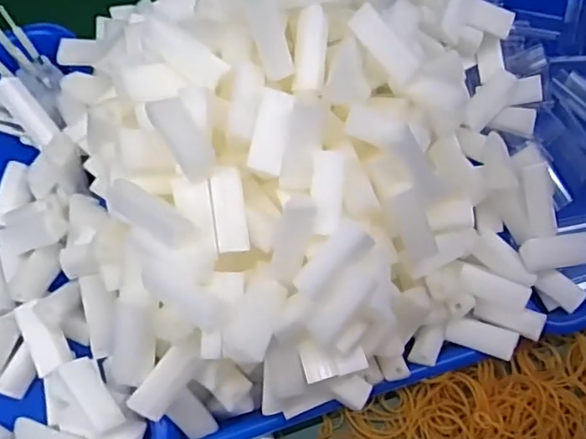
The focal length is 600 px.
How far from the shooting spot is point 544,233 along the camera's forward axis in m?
0.366

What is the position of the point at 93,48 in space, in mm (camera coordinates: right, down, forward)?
(-129, -112, 436)

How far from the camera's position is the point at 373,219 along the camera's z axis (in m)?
0.333

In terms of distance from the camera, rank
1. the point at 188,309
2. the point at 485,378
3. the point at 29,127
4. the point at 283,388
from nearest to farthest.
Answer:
1. the point at 188,309
2. the point at 283,388
3. the point at 485,378
4. the point at 29,127

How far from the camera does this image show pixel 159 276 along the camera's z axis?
0.313 metres

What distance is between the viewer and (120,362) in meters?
0.336

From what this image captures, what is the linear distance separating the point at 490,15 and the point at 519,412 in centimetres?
27.1

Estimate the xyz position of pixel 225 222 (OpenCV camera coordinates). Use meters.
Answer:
(-0.034, 0.002, 0.326)

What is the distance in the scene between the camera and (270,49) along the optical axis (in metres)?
0.347

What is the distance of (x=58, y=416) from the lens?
1.203ft

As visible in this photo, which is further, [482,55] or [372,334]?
[482,55]

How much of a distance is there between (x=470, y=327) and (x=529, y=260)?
5.8cm

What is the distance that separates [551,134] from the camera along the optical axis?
43.6cm

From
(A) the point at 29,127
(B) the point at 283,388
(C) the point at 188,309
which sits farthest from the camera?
(A) the point at 29,127

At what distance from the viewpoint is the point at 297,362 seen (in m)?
0.337

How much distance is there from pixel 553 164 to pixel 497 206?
0.264ft

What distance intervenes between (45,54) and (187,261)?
23.9cm

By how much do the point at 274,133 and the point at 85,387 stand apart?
0.176m

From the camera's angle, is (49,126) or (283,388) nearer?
(283,388)

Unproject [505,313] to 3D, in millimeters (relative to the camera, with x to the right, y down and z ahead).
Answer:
(137, 61, 368)

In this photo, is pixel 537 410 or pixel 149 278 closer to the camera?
pixel 149 278

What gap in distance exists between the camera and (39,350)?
0.380 meters

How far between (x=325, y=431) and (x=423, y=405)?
0.068 metres
